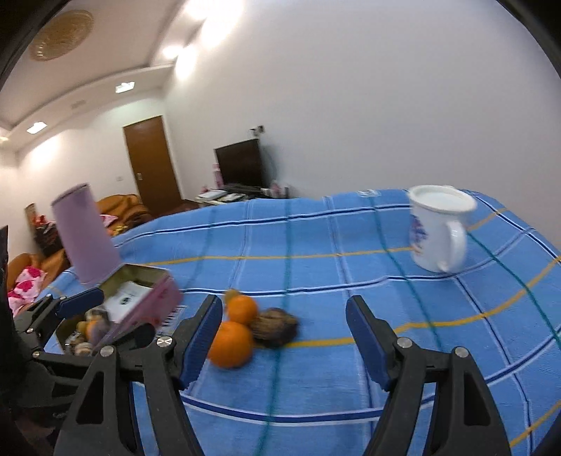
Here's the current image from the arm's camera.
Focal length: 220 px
Wider than 2 cm? I mean the dark brown fruit. (yes/no) -> yes
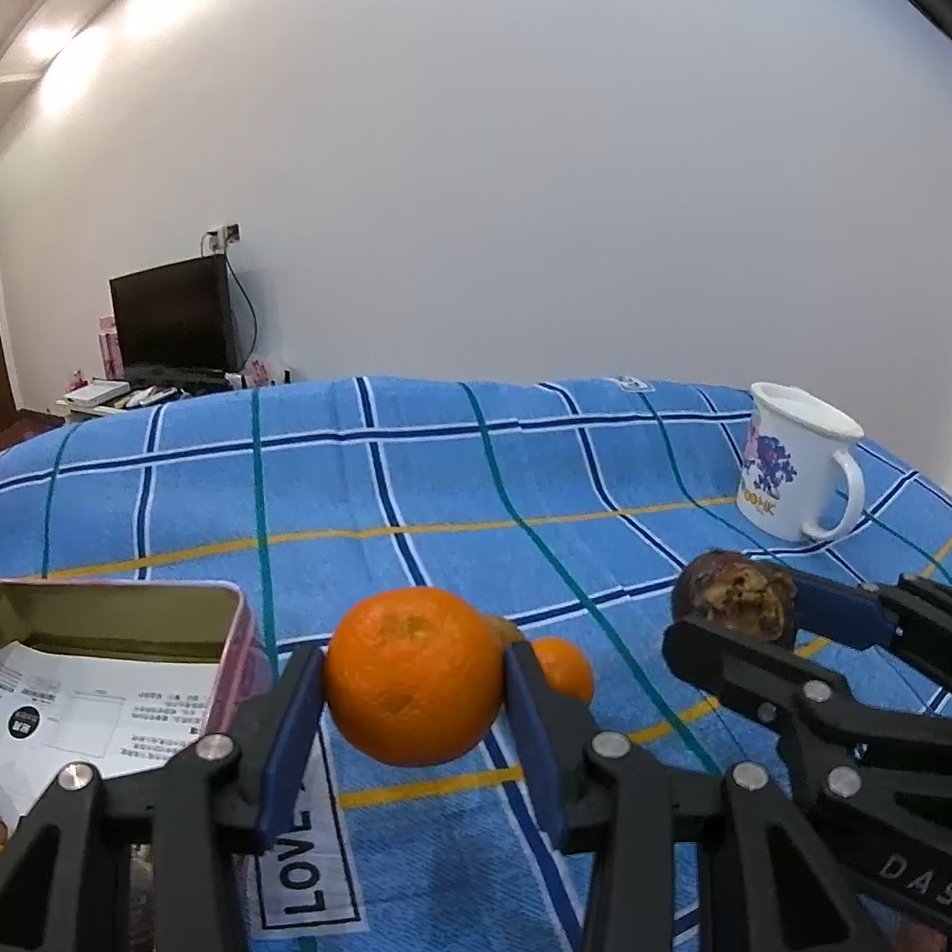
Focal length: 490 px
Wider than 10 cm? I mean the orange. (yes/no) -> no
